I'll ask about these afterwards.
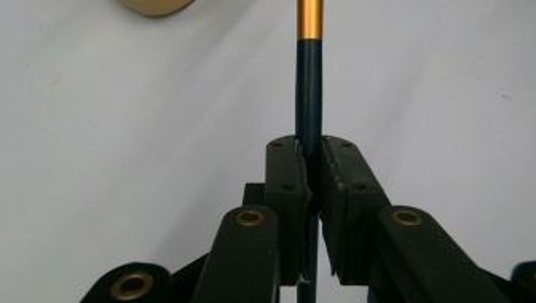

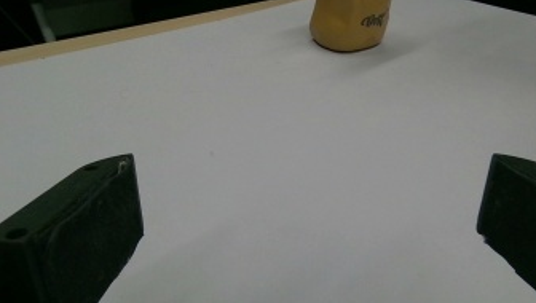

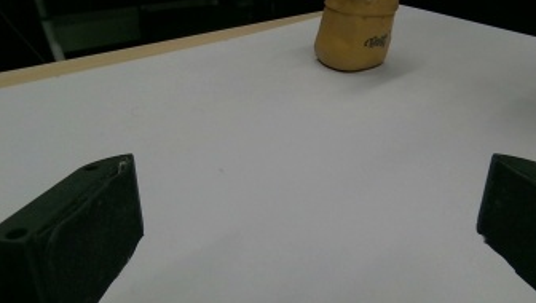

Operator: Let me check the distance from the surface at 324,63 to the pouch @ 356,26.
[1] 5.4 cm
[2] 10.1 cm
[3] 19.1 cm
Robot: [1]
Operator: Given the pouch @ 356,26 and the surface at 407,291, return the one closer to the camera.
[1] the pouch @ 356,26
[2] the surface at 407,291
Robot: [2]
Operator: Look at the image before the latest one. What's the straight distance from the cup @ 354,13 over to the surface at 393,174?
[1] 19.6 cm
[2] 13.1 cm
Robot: [1]
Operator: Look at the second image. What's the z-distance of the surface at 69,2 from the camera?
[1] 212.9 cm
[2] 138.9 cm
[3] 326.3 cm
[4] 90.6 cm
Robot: [2]
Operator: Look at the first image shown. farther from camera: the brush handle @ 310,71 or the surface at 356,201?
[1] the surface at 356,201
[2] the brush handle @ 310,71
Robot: [2]
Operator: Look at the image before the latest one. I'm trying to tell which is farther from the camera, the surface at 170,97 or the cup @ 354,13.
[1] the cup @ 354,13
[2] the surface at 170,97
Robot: [1]
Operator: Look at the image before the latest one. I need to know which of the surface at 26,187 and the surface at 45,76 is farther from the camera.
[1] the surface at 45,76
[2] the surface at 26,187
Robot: [1]
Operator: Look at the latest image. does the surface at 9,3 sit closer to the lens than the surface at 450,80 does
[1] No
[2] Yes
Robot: [1]
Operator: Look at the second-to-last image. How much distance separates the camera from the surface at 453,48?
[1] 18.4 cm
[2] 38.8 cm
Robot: [2]
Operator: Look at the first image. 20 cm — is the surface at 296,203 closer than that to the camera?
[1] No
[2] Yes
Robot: [2]
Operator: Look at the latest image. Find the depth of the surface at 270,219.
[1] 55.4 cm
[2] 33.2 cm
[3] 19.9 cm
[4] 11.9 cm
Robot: [3]
